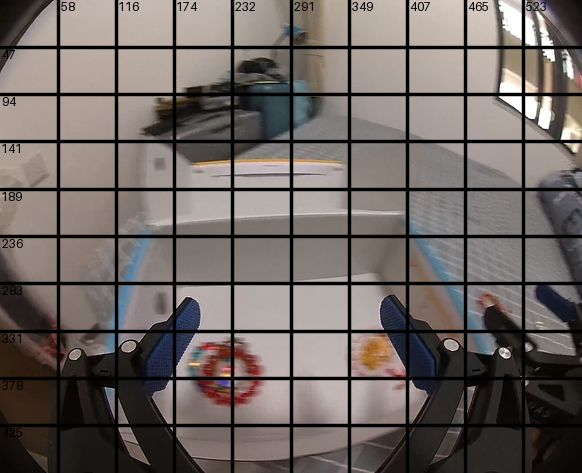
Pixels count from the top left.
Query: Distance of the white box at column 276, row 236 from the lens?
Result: ~27.4 centimetres.
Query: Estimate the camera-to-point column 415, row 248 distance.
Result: ~25.5 centimetres.
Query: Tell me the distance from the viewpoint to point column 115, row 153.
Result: ~58.4 centimetres.
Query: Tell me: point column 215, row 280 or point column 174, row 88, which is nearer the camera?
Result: Point column 215, row 280.
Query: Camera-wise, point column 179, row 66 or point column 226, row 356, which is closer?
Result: Point column 226, row 356.
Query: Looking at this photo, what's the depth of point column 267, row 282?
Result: ~33.1 centimetres.
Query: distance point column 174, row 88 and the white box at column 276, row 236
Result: ~84.5 centimetres.
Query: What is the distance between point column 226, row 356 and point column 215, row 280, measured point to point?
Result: ~11.5 centimetres.
